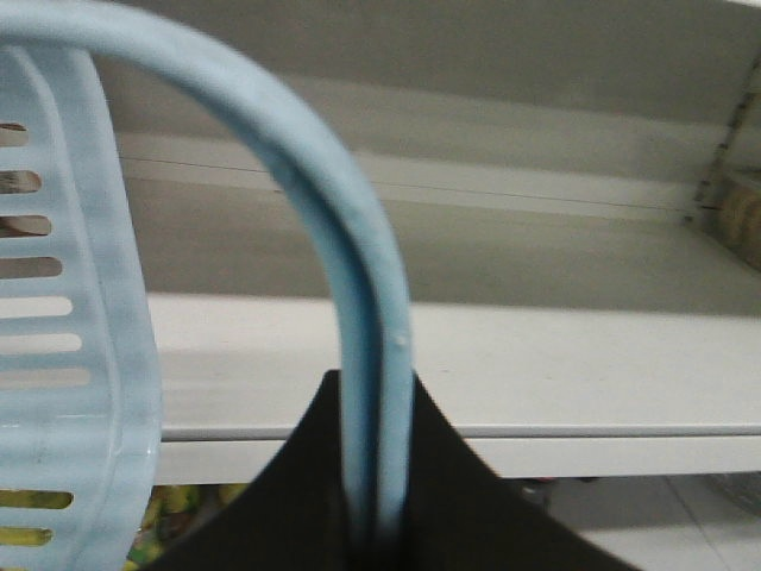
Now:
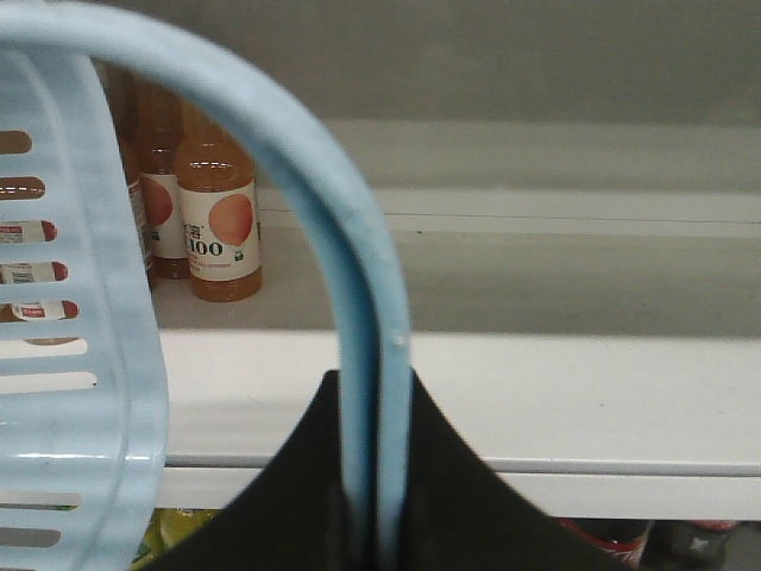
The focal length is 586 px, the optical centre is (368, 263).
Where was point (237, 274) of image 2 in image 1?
hidden
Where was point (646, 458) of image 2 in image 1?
[482, 423]
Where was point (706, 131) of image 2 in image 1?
[551, 111]
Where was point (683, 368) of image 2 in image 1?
[518, 335]
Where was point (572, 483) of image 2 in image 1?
hidden
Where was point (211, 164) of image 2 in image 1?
hidden
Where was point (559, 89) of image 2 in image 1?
[421, 57]
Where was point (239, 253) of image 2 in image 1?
hidden
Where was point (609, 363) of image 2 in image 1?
[454, 331]
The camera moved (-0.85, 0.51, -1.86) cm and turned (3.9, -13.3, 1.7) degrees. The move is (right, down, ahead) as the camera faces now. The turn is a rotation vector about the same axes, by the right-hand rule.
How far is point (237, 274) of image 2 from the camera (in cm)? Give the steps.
Match in image 1: hidden, so can't triangulate
Estimated depth ~ 49.1 cm
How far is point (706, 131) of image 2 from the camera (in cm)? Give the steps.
Match in image 1: (551, 111)
Lens distortion: small
With the camera's turn undone = (551, 111) rotated by (-3.9, 13.3, -1.7) degrees = (706, 131)
Shift in x = 706 - 706 = 0 px, too small to triangulate
Estimated depth ~ 60.7 cm
